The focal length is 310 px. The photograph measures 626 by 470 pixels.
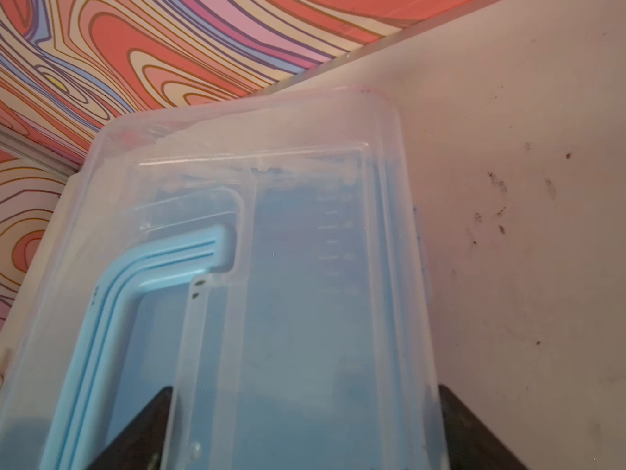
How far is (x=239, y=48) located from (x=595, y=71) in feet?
1.12

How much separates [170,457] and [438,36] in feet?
1.06

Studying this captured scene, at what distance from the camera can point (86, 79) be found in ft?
1.51

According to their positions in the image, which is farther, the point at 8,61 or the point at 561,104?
the point at 8,61

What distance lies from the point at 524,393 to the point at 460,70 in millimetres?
216

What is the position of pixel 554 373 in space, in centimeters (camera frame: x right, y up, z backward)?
(11.8, -6.4, -16.0)

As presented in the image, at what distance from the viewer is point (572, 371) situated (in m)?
0.16

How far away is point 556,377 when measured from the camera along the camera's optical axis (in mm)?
159

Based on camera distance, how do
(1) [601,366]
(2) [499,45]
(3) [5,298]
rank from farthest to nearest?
1. (3) [5,298]
2. (2) [499,45]
3. (1) [601,366]

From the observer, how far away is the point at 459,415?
0.08 m

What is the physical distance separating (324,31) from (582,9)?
22.1 centimetres

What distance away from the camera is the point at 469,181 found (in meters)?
0.21

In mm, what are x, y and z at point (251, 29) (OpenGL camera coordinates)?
(-72, 222, -349)

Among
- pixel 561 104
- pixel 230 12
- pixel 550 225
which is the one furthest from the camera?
pixel 230 12

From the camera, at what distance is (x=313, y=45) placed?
356 millimetres

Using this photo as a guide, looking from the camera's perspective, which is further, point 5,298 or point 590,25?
point 5,298

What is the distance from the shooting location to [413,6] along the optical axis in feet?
0.99

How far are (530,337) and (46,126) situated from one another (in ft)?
2.67

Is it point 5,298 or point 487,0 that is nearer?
point 487,0

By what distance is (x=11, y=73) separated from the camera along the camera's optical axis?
473 millimetres

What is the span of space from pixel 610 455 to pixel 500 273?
83mm

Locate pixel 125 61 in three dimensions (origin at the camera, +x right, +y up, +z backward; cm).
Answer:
(-26.4, 22.8, -41.8)

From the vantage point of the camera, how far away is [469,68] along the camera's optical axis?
0.809 ft
